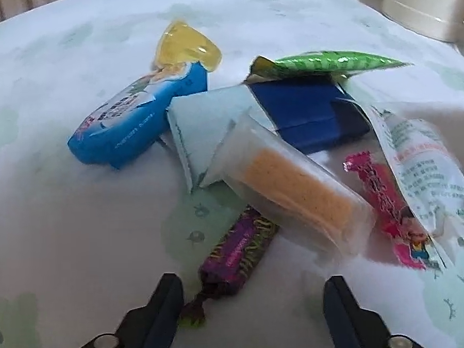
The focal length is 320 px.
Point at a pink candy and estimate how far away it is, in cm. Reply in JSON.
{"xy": [390, 211], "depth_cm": 13.7}
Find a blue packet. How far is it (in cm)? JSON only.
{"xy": [132, 118], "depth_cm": 15.2}
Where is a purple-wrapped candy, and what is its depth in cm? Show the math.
Position in the image: (235, 249)
Opposite edges: (187, 324), (264, 218)
Span in pixels = sqrt((264 - 187)**2 + (324 - 218)**2) = 131 px
Real span ~ 5.5 cm
Distance from the camera = focal length * real span / span in pixels = 320 * 5.5 / 131 = 13.4 cm
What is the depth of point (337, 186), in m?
0.14
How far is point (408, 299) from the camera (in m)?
0.12
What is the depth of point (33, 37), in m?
0.30
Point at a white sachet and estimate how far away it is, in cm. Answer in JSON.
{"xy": [426, 169], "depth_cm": 14.0}
